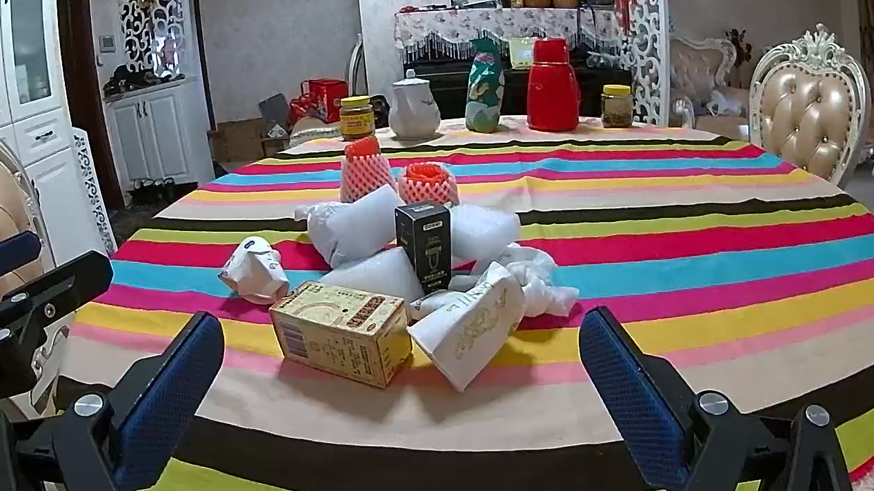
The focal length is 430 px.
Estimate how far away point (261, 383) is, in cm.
29.8
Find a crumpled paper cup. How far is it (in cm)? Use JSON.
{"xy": [256, 269], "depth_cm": 40.8}
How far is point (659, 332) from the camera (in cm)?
30.5
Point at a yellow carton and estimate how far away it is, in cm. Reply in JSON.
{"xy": [340, 333], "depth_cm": 28.6}
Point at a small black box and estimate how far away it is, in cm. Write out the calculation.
Location: (425, 245)
Edge pixels: (403, 249), (452, 247)
Size in pixels = √((452 − 403)² + (249 − 247)²) = 49 px
Actual size ≈ 4.6 cm
Distance = focal length × actual size ÷ size in pixels = 430 × 4.6 ÷ 49 = 40.4 cm
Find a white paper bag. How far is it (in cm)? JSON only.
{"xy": [473, 333], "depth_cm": 28.5}
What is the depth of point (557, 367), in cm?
29.2
